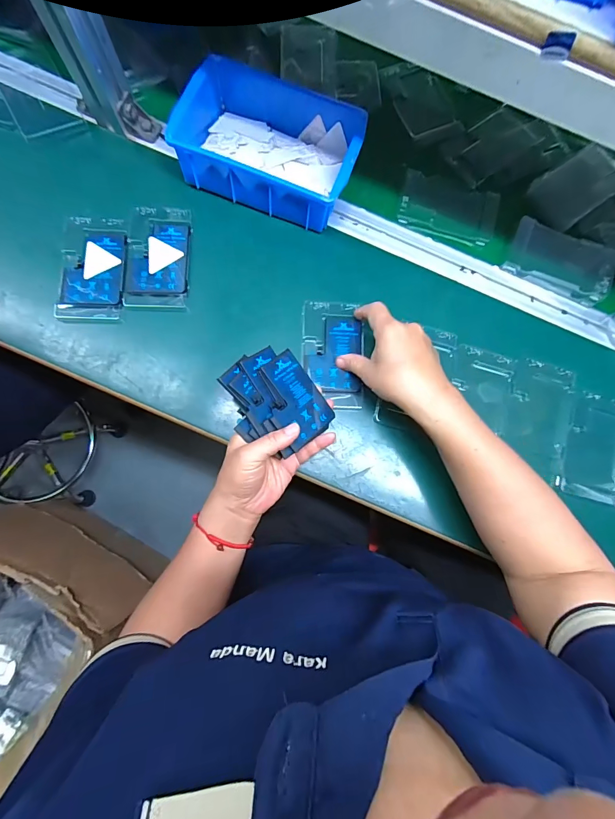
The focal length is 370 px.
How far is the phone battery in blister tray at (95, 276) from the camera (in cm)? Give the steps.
Endpoints: (97, 219), (88, 321)
Physical size ≈ 11.8 cm
Apparent size = √((97 - 88)² + (321 - 219)²) = 102 px
Depth = focal length · physical size / apparent size = 370 · 11.8 / 102 = 42.8 cm
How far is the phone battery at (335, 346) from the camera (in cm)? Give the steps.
Endpoints: (333, 315), (333, 393)
Physical size ≈ 9.1 cm
Apparent size = 393 - 315 = 78 px
Depth = focal length · physical size / apparent size = 370 · 9.1 / 78 = 43.2 cm
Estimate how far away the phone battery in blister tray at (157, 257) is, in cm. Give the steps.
Endpoints: (160, 206), (154, 308)
Physical size ≈ 12.2 cm
Apparent size = √((160 - 154)² + (308 - 206)²) = 102 px
Depth = focal length · physical size / apparent size = 370 · 12.2 / 102 = 44.3 cm
